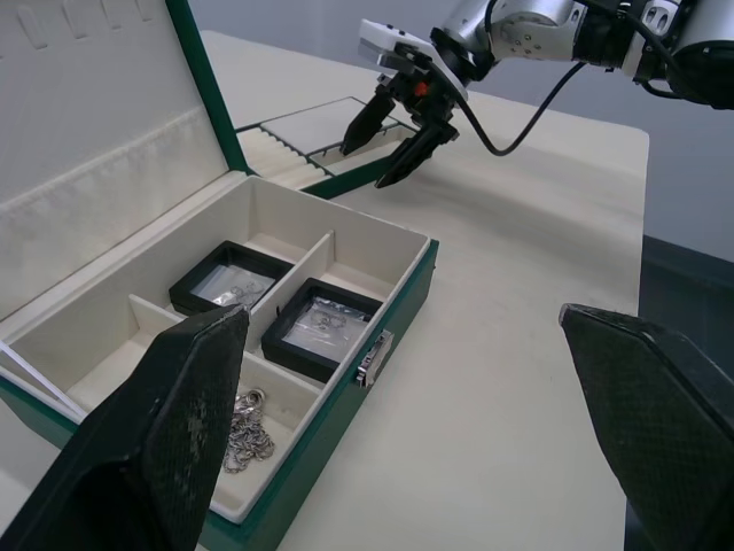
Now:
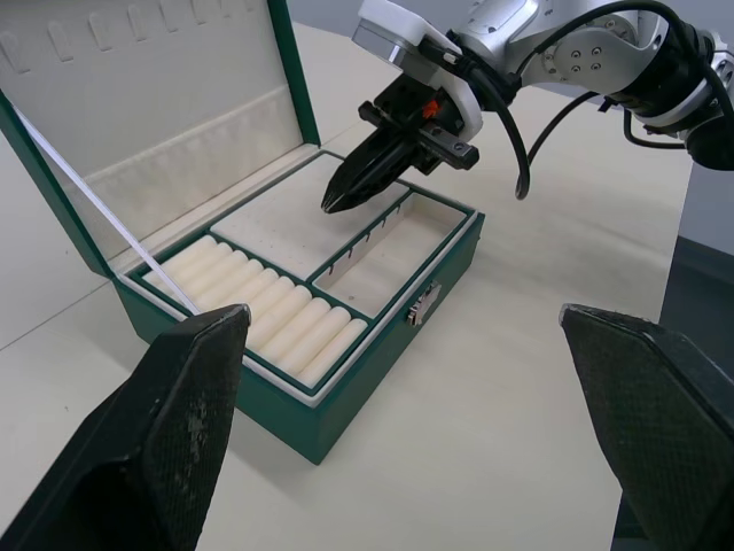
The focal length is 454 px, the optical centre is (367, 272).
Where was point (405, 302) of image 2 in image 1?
[352, 360]
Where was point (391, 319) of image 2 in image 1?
[337, 384]
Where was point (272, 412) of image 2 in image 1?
hidden
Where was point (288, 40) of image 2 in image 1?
[199, 55]
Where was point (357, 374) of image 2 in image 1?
[296, 465]
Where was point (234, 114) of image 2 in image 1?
[138, 143]
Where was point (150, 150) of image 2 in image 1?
[24, 196]
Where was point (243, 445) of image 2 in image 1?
out of view
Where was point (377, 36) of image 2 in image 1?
moved
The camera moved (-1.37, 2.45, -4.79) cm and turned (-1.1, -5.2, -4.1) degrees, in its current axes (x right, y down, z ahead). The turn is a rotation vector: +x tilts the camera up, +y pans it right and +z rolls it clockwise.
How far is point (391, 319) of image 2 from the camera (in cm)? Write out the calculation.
Match in image 1: (337, 384)
Lens distortion: small
Without the rotation = (337, 384) rotated by (1.1, 5.2, 4.1) degrees = (371, 374)
Disparity in y = 374 - 319 = 55 px
Pixels from centre = 374 - 272 = 102 px
Depth = (focal length * move down - pixels from centre * move ahead) / disparity = (454 * 2.45 - 102 * (-4.79)) / 55 = (1112.3 - (-488.58)) / 55 = 1600.88 / 55 = 29.1 cm
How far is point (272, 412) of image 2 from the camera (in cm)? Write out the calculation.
Match in image 1: hidden, so can't triangulate
Depth by eye ~ 26.0 cm
